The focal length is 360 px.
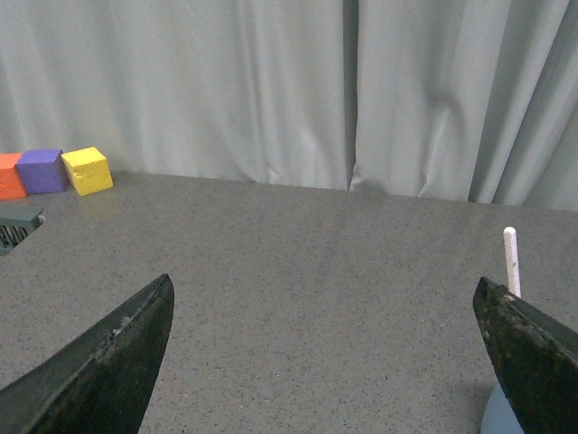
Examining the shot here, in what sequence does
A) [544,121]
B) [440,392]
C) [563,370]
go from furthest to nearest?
[544,121] > [440,392] > [563,370]

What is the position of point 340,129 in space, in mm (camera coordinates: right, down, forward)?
(91, -160, 625)

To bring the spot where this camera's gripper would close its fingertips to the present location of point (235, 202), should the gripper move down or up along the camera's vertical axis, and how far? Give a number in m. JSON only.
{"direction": "up", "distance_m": 0.053}

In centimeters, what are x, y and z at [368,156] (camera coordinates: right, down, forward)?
(14.0, -11.5, 63.8)

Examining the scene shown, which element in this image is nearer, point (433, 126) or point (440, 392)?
point (440, 392)

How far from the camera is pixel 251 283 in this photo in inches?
18.54

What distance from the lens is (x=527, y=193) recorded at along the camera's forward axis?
2.199ft

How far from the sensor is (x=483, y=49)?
0.529m

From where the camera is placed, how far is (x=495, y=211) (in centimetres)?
66.8

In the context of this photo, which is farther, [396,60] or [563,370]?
[396,60]

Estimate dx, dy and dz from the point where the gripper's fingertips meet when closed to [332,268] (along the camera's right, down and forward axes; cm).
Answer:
(5.1, 4.6, 40.0)

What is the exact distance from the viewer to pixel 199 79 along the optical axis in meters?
0.603

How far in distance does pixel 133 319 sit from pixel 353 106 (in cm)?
59.3

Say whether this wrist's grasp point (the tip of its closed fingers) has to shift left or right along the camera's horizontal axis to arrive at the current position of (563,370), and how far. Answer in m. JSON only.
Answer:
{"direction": "right", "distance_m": 0.043}

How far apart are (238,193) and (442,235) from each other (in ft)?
1.196

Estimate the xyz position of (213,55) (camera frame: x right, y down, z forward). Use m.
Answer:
(-0.121, -0.269, 0.580)

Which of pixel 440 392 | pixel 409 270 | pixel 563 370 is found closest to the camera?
pixel 563 370

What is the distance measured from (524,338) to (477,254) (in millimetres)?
524

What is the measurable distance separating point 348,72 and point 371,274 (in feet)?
1.067

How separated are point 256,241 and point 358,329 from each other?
0.679 ft

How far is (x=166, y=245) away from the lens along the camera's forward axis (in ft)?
1.733

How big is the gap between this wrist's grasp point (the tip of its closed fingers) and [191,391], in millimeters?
303

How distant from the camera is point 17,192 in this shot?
2.057 feet

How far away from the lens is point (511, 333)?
0.080 meters

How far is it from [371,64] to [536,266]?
39.1cm

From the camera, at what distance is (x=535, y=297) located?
0.471 metres

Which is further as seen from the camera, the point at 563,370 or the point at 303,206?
the point at 303,206
